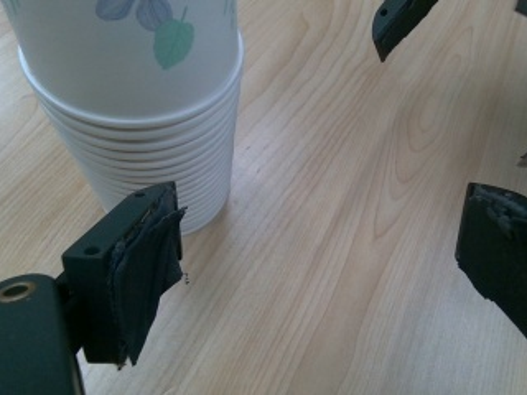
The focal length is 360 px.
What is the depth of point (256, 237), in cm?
19.8
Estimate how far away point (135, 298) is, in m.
0.074
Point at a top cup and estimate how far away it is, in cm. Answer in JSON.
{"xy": [129, 60], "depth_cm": 9.1}
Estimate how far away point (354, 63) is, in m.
0.279
